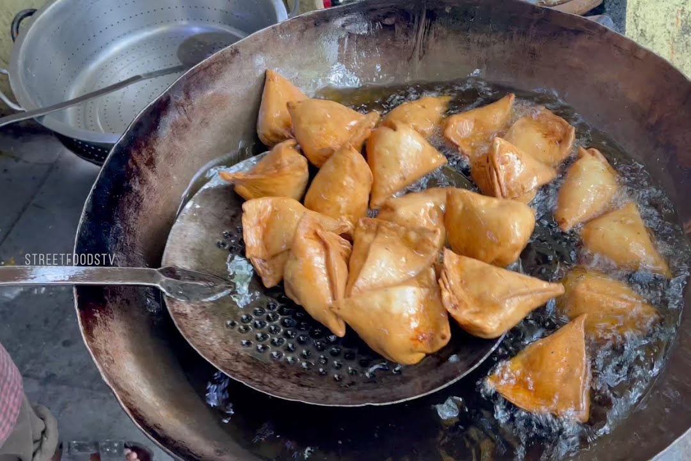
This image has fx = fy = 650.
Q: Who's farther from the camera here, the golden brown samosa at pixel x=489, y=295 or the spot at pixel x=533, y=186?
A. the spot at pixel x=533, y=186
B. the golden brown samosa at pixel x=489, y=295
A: A
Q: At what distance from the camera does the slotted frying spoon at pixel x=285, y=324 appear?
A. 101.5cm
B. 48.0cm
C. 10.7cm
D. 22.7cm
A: B
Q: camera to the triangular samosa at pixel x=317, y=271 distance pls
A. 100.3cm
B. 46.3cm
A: B
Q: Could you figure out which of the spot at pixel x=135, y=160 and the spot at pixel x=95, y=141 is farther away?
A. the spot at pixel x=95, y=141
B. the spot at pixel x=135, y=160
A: A
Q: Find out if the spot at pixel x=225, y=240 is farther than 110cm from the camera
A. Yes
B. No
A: B
